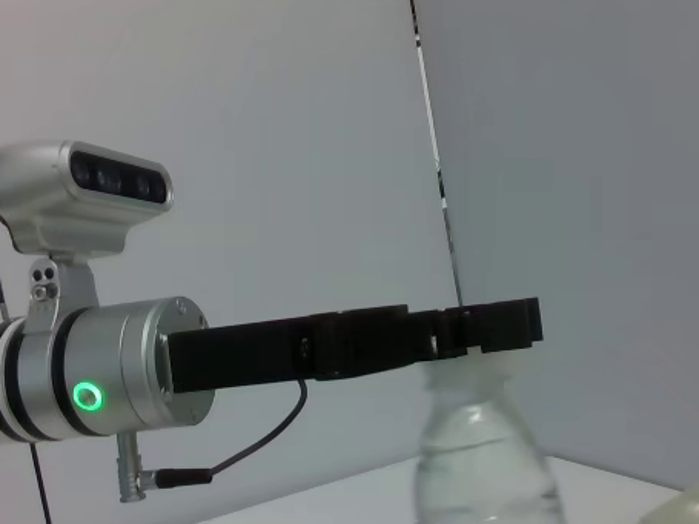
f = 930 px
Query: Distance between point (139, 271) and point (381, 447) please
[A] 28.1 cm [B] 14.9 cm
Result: A
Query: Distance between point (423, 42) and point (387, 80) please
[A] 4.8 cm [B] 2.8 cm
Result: A
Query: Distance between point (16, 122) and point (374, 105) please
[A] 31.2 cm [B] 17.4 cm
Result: A
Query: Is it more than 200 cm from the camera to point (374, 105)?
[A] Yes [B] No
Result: B
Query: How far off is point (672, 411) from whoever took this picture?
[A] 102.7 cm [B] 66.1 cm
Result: B
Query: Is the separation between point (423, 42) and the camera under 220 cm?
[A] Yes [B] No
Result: A
